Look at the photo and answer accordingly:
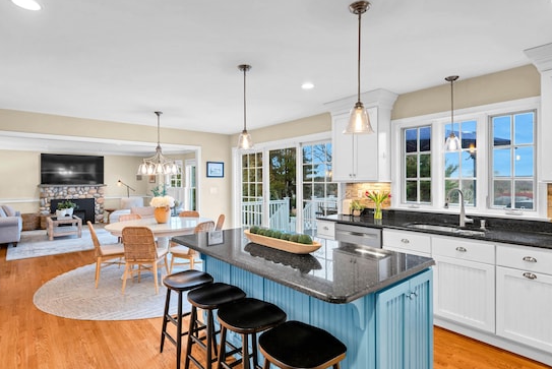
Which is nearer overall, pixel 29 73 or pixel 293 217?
pixel 29 73

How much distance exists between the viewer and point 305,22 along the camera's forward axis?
2133 millimetres

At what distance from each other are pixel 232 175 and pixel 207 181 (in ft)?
1.79

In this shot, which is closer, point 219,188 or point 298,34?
point 298,34

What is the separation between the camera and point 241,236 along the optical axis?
2721 mm

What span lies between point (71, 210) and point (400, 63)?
853 centimetres

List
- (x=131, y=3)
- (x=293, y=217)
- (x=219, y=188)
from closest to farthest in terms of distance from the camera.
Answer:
(x=131, y=3), (x=293, y=217), (x=219, y=188)

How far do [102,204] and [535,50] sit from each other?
447 inches

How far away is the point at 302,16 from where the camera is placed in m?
2.05

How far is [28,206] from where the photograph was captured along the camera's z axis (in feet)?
31.5

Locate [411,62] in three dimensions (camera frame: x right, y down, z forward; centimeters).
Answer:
(119, -107, 284)

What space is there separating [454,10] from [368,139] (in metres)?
1.99

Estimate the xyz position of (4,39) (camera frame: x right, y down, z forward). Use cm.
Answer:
(-199, -107, 236)

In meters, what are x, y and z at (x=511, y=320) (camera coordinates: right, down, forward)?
(1.82, 1.05, 2.52)

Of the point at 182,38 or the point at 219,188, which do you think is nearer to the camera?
the point at 182,38

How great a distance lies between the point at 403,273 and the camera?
5.47 feet

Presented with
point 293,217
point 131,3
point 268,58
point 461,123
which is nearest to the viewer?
point 131,3

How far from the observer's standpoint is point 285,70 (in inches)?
121

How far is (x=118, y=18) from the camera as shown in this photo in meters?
2.06

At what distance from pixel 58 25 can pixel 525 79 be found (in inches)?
150

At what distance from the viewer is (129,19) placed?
81.7 inches

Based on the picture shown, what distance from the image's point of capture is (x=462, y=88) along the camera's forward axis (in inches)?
132

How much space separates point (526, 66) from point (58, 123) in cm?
594
